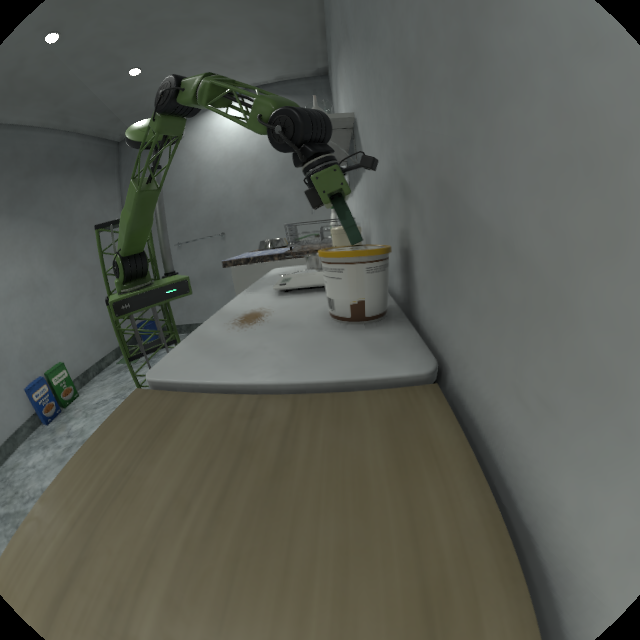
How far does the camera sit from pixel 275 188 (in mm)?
2222

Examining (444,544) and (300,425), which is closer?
(444,544)

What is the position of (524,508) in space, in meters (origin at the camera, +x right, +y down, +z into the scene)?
(0.129, 0.119, 0.090)

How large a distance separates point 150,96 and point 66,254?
176.3 centimetres

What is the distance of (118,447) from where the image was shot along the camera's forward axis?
0.17 meters

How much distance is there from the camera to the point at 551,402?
0.09m

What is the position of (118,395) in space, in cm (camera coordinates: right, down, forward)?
(-171.0, 64.1, 161.7)

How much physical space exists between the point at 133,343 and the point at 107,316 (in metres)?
0.53

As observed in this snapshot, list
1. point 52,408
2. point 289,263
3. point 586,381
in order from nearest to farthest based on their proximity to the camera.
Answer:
1. point 586,381
2. point 289,263
3. point 52,408

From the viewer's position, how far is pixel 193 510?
125 millimetres

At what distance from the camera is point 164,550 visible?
3.56 inches

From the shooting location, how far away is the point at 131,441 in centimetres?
18.2

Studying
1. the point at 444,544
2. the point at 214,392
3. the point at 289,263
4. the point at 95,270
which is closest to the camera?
the point at 444,544

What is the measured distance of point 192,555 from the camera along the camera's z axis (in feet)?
0.30

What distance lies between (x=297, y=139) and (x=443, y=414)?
1.376 ft

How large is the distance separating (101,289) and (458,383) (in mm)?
3211

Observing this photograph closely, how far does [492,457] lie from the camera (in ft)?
0.47

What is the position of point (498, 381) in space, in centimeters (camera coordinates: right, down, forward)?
(12.9, 4.4, 14.8)

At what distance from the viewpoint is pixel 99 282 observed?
205.7 cm

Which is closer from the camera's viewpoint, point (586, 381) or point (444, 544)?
point (586, 381)

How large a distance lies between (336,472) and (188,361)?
25.5cm

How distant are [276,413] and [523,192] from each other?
257 millimetres

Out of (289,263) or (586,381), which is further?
(289,263)
